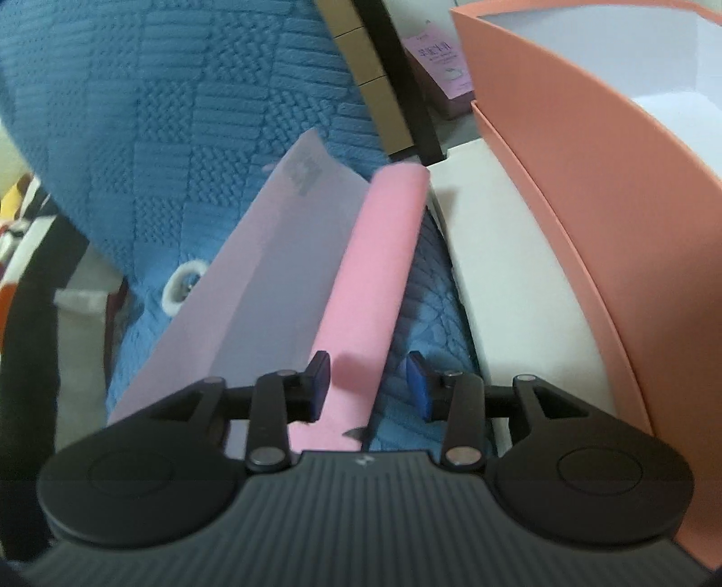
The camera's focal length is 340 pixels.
> Of the two, the spot at (523, 381) and the spot at (582, 348), which is closest to the camera?
The spot at (523, 381).
> Of the two, the spot at (514, 325) and the spot at (533, 235), which is closest to the camera?
The spot at (514, 325).
> How far apart, point to point, are the spot at (533, 235) and the spot at (578, 326)?
7.0cm.
> What depth does the camera see the spot at (555, 341) at?
15.6cm.
> Let me know the depth of the spot at (337, 368).
14.9cm.
> How much distance lies between the spot at (582, 348) and the spot at (514, 325), point to point?
4.2cm.
> The spot at (578, 326): less than 7.6cm from camera?
No.
> Kindly provide the distance between the spot at (337, 368) and the spot at (555, 341).
11.5cm.
